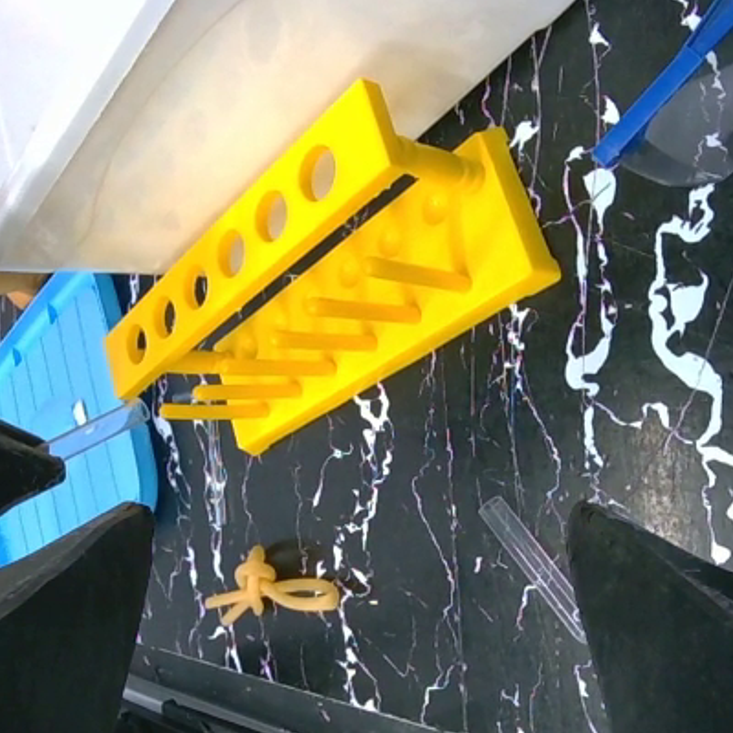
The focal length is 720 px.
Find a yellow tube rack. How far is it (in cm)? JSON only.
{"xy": [455, 250], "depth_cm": 33.4}
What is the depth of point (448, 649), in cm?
36.8
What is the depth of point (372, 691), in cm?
40.6
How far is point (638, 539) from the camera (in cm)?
12.0
